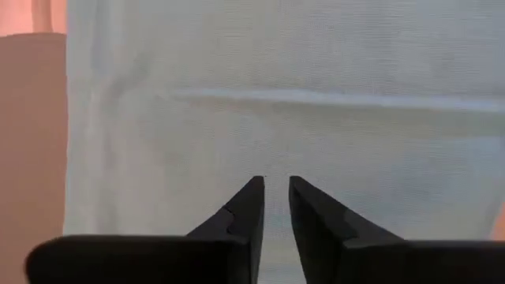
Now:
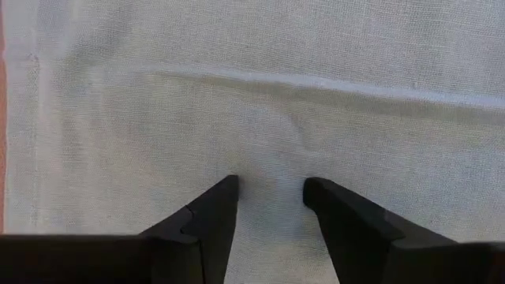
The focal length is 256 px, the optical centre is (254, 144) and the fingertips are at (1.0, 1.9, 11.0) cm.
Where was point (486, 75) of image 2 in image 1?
[429, 79]
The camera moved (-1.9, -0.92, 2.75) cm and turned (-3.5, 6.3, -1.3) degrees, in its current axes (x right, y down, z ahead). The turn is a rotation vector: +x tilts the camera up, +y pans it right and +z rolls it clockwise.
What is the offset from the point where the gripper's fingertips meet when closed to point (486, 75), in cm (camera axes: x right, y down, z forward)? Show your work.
Match in image 1: (429, 79)
Lens distortion: small
Corrected for the turn = (429, 79) rotated by (3.5, -6.3, 1.3) degrees = (394, 70)
Shift in x = 394 − 486 = -92 px
Pixels from centre = 394 − 254 = 140 px
Depth = (focal length × move right − pixels from centre × move ahead) ÷ shift = (256 × (-1.9) − 140 × 2.75) ÷ (-92) = (-486.4 − 385) ÷ (-92) = -871.4 ÷ (-92) = 9.5 cm
Right of the camera = (x − centre x) × depth ÷ focal length = (486 − 254) × 9.5 ÷ 256 = 8.6 cm
Down from the camera = (y − centre y) × depth ÷ focal length = (75 − 144) × 9.5 ÷ 256 = -2.6 cm
Offset = (right, down, depth) − fingertips = (8.6, -2.6, 9.5) − (1.0, 1.9, 11.0) = (7.6, -4.5, -1.5) cm
Between the fingers? no
